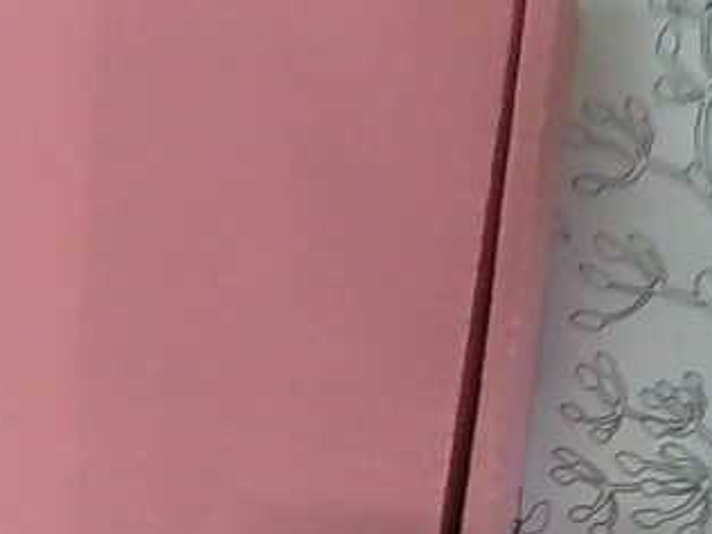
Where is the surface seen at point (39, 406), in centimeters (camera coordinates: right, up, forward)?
(-5.7, -2.5, 15.6)

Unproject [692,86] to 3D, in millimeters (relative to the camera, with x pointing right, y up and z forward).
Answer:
(56, 30, 146)

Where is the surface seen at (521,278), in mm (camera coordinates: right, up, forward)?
(24, -2, 127)

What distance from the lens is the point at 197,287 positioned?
5.75 inches

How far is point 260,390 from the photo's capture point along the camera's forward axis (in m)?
0.14

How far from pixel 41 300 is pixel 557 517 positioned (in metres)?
0.10

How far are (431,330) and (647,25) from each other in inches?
2.61

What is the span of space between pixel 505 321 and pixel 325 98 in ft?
0.15

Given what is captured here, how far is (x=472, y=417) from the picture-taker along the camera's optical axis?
0.13 meters

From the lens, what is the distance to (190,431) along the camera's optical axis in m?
0.14

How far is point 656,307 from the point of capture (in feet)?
0.47

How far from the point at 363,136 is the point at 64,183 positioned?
0.06 meters

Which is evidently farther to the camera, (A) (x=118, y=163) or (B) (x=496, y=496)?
(A) (x=118, y=163)

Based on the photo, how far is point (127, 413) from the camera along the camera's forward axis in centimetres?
14.9

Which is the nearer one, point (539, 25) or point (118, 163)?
point (539, 25)

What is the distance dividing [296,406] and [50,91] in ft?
0.25

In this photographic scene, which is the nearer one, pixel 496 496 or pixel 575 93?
pixel 496 496

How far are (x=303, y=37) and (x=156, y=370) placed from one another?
60mm

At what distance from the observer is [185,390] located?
0.14 m

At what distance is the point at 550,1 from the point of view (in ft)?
0.43

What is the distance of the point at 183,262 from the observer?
14.8cm
